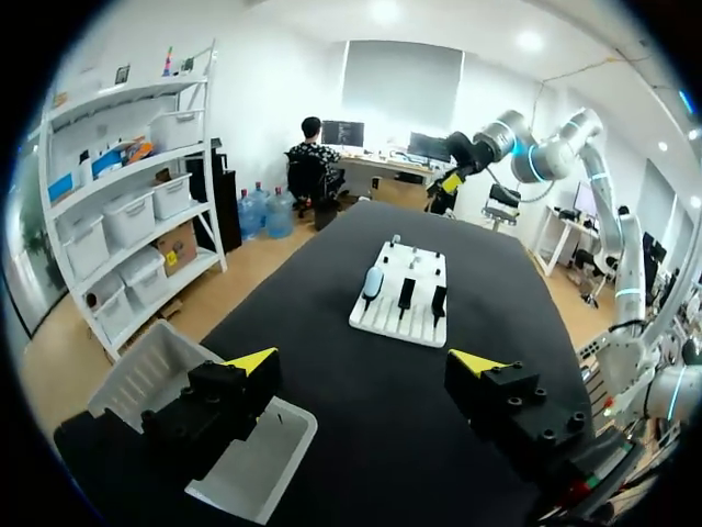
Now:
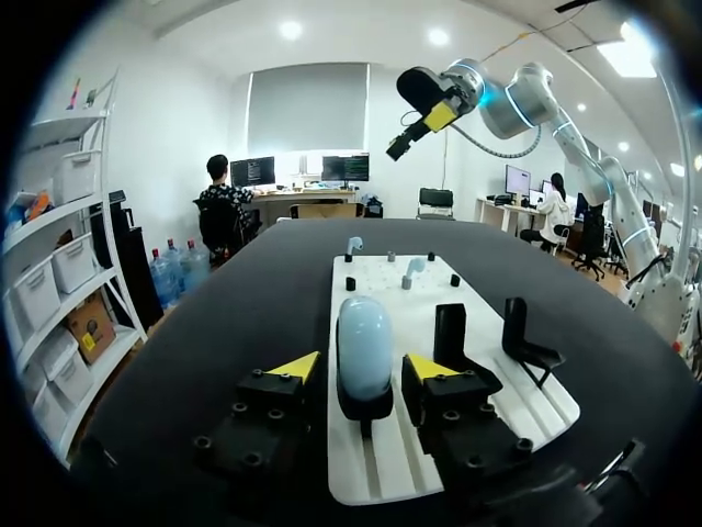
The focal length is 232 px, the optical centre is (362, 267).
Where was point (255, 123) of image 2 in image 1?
[349, 87]
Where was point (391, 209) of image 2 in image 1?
[464, 193]
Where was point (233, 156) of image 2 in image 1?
[326, 115]
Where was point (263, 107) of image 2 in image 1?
[359, 74]
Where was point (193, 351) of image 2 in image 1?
[308, 273]
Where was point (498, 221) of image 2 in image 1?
[558, 234]
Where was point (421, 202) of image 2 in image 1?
[491, 196]
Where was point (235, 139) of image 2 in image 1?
[329, 98]
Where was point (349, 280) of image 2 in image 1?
[385, 258]
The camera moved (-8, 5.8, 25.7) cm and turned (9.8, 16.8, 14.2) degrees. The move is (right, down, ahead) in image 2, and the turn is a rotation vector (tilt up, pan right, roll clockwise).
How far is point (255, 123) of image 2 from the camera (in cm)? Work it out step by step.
Same point in image 1: (349, 87)
Lens distortion: too large to triangulate
Depth: about 228.4 cm
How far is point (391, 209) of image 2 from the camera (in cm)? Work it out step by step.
Same point in image 1: (464, 193)
Lens distortion: too large to triangulate
Depth: about 275.4 cm
